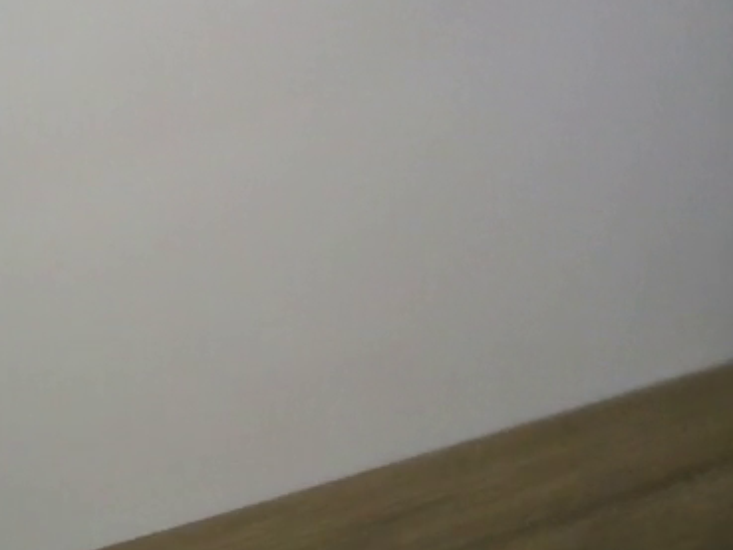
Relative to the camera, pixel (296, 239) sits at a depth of 49.8 cm.
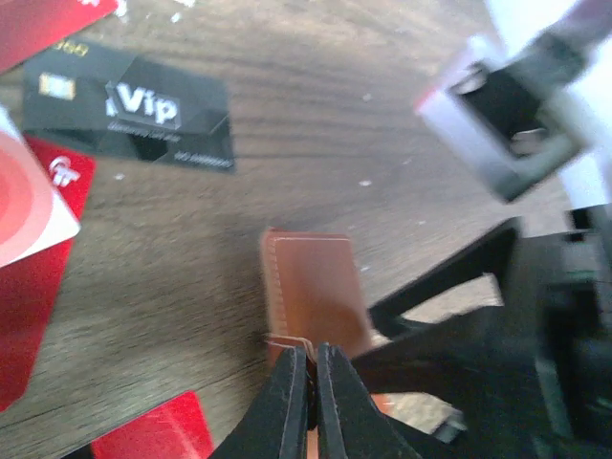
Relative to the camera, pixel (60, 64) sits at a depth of 14.7 cm.
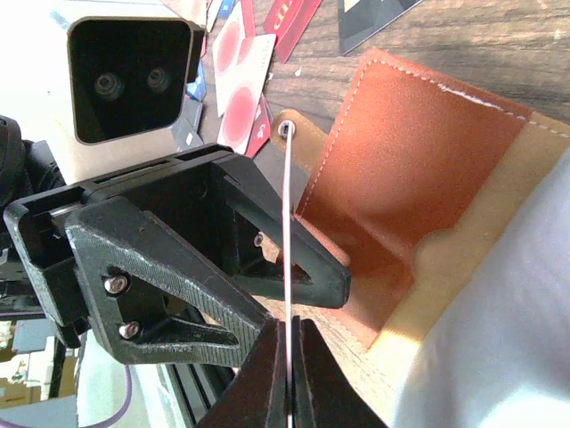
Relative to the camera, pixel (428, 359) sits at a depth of 12.4 cm.
